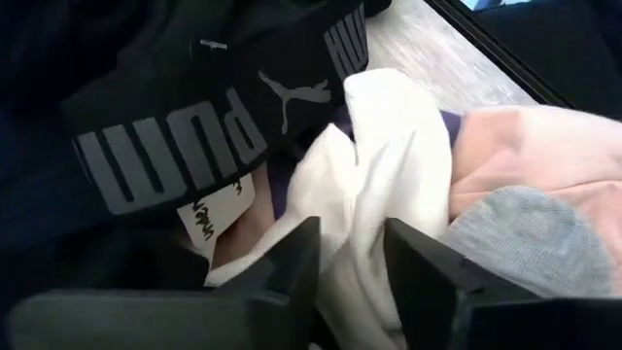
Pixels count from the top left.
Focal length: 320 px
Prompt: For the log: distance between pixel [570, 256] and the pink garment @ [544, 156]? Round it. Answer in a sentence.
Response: That's roughly 0.04m.

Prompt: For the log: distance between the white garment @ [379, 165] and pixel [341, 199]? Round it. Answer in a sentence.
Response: That's roughly 0.02m.

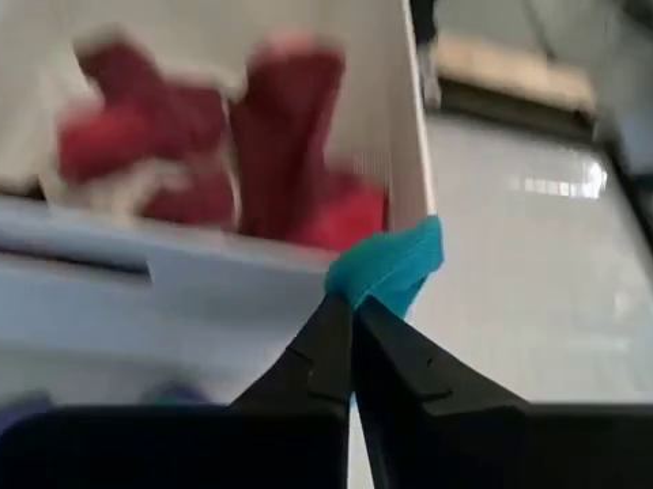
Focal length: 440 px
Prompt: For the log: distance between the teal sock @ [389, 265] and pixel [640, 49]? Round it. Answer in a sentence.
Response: That's roughly 3.61m.

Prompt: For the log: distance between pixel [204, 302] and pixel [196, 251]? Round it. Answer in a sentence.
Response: That's roughly 0.05m.

